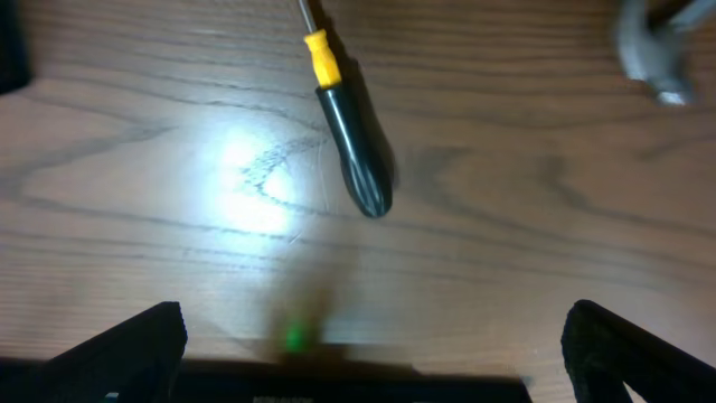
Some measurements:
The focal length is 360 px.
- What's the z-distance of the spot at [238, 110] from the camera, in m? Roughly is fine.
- Somewhere near 0.19 metres.
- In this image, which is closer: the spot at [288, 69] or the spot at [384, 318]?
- The spot at [288, 69] is nearer.
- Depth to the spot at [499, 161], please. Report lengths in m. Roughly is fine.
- I'd estimate 0.20 metres.
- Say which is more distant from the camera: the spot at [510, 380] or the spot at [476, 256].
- Farther: the spot at [510, 380]
